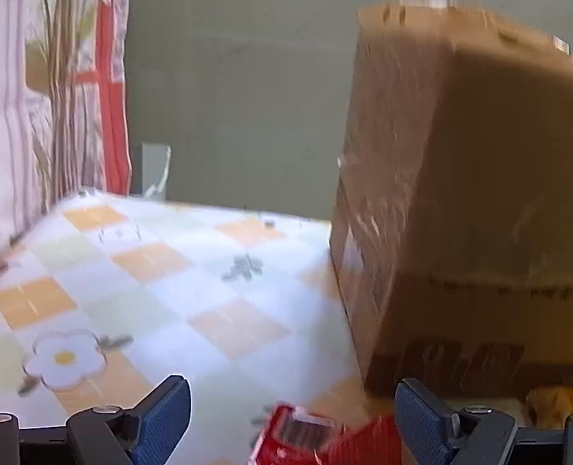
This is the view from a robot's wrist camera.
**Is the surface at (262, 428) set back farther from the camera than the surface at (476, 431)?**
Yes

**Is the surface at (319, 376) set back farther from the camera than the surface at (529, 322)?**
Yes

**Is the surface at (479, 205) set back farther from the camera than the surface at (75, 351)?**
No

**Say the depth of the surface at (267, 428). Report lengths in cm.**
25.7 cm

